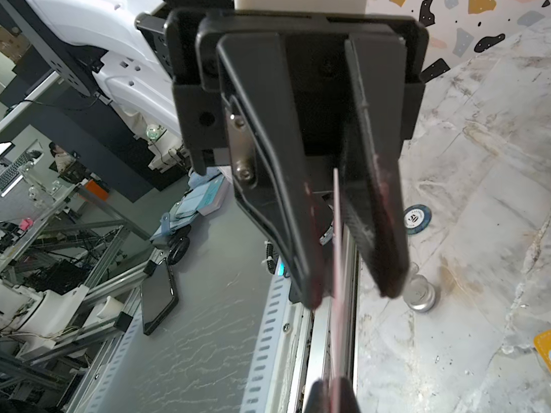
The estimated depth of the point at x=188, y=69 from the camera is 14 centimeters.
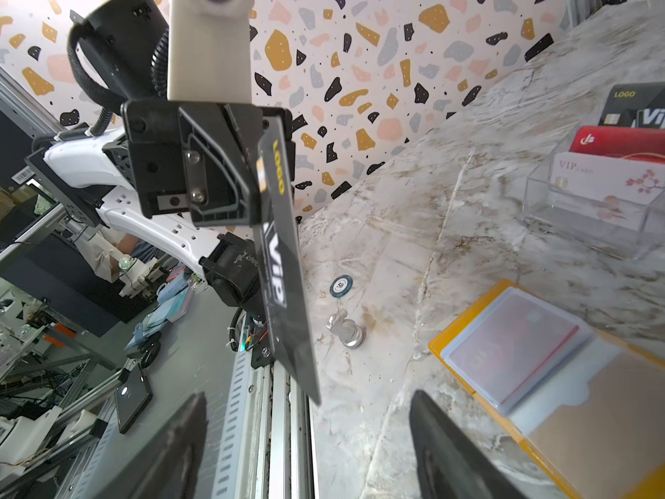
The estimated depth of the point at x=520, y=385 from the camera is 23 centimeters.
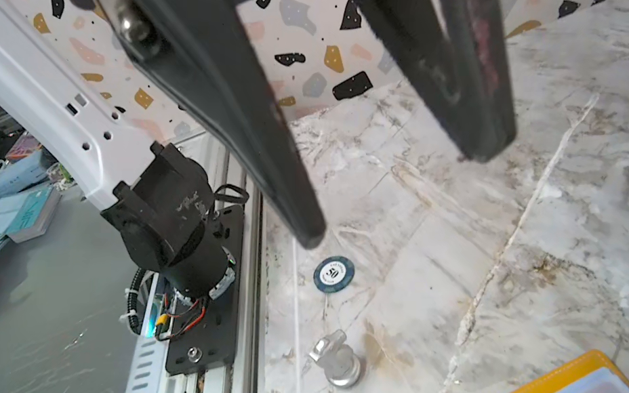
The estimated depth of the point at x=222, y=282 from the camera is 45 centimeters.
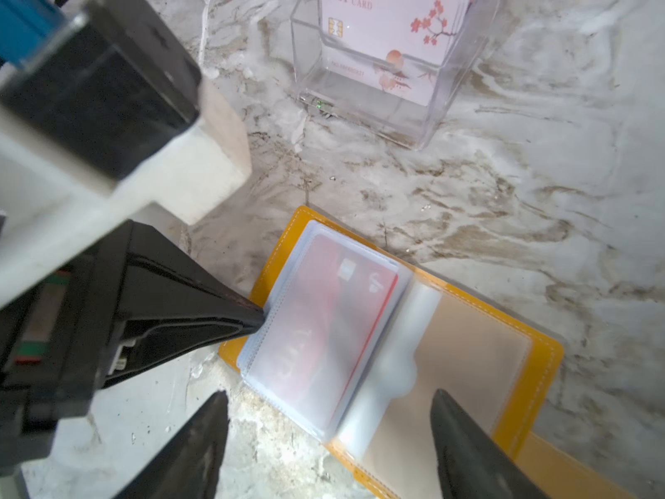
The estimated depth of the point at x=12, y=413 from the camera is 7 centimeters.
